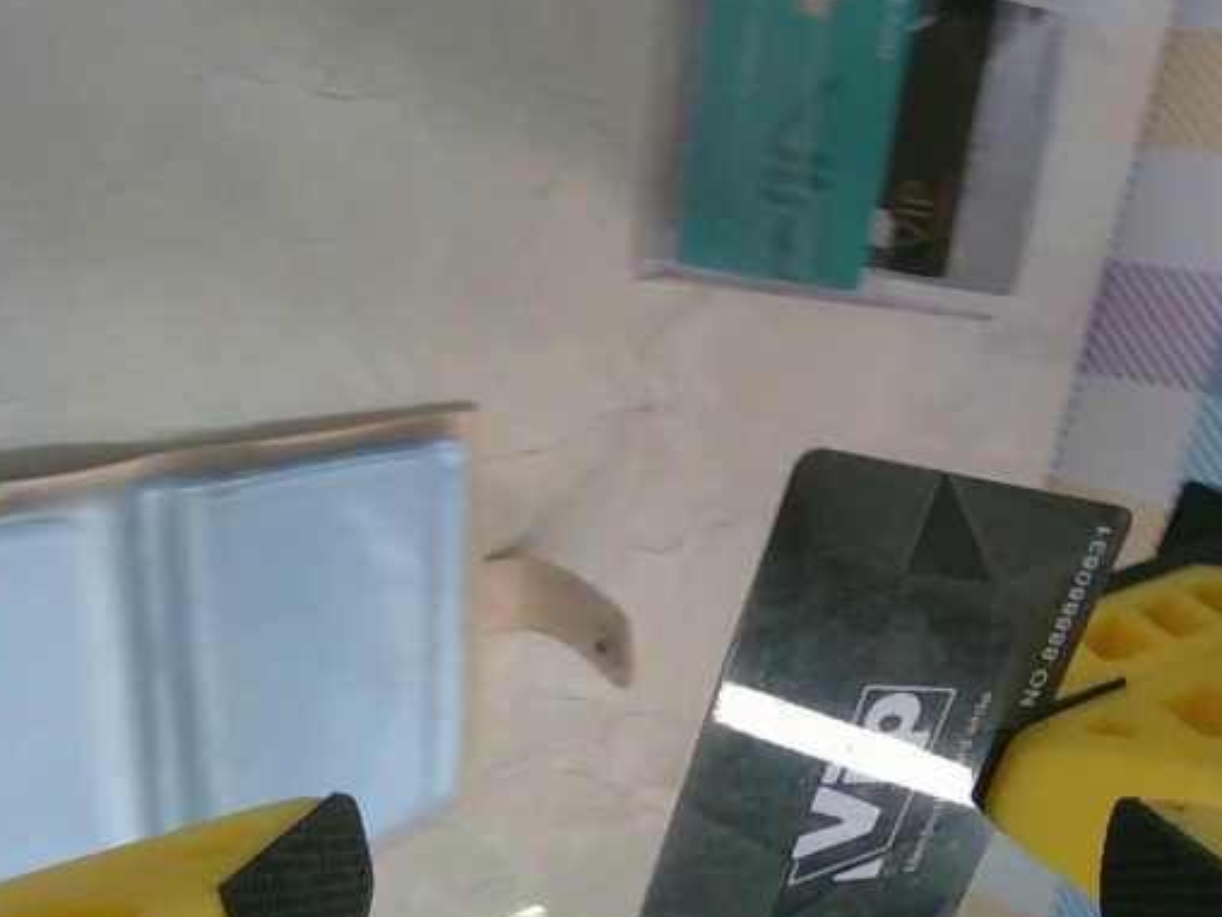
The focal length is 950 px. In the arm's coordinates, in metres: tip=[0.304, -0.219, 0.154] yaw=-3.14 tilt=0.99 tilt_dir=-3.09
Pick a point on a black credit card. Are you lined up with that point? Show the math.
Black credit card: at (898, 754)
Going straight down, the gripper lands at: (100, 538)
Offset right in the image ≈ 0.031 m
Offset up in the image ≈ -0.008 m
Image right, in the arm's axes = (cos(yaw), sin(yaw)) = (cos(-3.14), sin(-3.14)) = (-1.000, -0.002)
Image up, in the arm's axes = (-sin(yaw), cos(yaw)) = (0.002, -1.000)
Move = offset right * image right + offset up * image up = 0.031 * (-1.000, -0.002) + (-0.008) * (0.002, -1.000) = (-0.031, 0.008) m
Target = tip + move = (0.304, -0.219) + (-0.031, 0.008) = (0.273, -0.211) m
Length of the move = sqrt((-0.031)^2 + 0.008^2) = 0.032 m
Lined up (within 0.02 m)? 0.032 >= 0.02, so no
